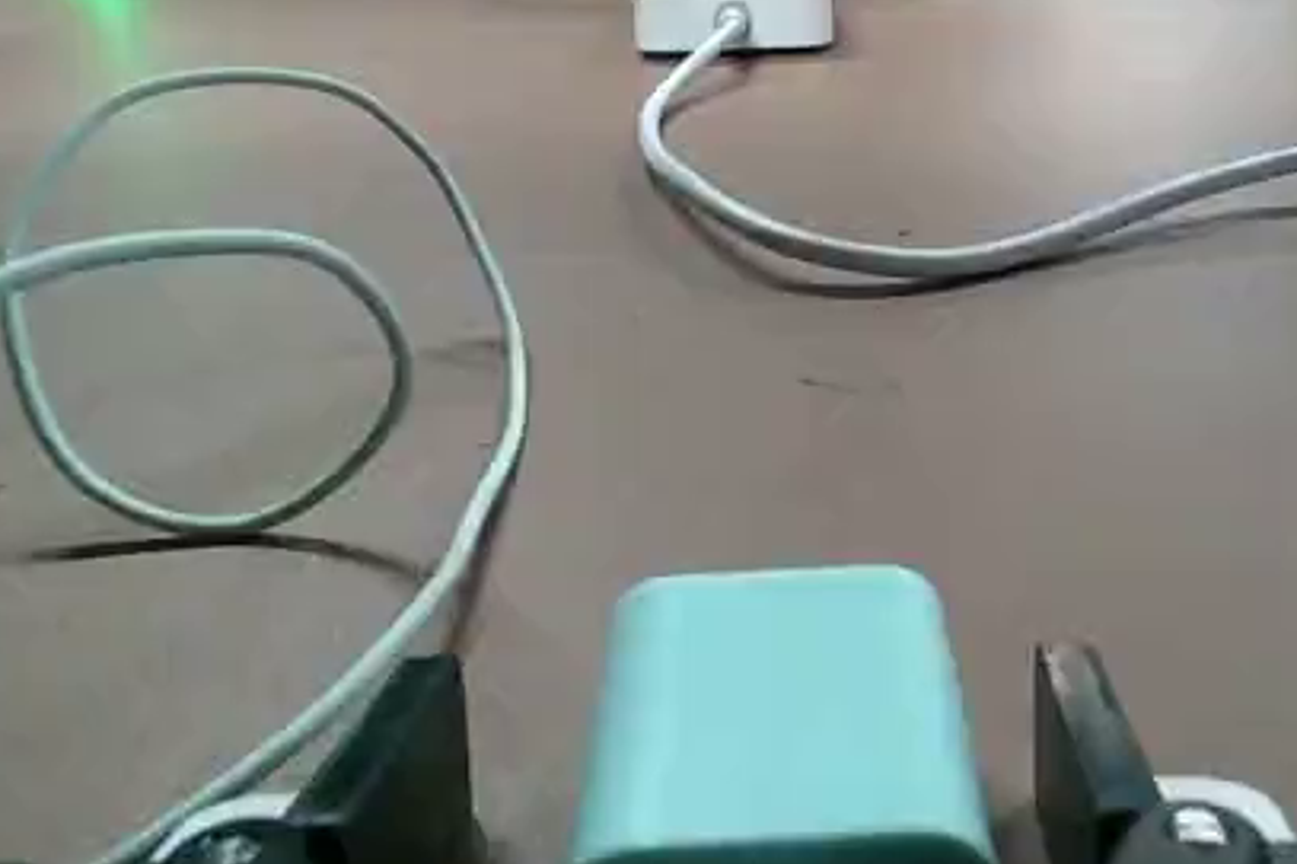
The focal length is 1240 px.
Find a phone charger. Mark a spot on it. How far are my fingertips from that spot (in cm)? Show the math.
Where the fingertips would meet: pixel (758, 683), depth ≈ 15.6 cm
Phone charger: pixel (785, 754), depth ≈ 12.2 cm
Forward = object depth - fingertip depth = 12.2 - 15.6 = -3.4 cm
Right of the fingertips ≈ 0.4 cm
Down from the fingertips ≈ -0.5 cm
Straight-line distance = √(forward² + right² + down²) = √((-3.4)² + 0.4² + (-0.5)²) = 3.5 cm
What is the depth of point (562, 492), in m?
0.216
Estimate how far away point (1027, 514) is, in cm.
20.6
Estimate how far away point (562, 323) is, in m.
0.282
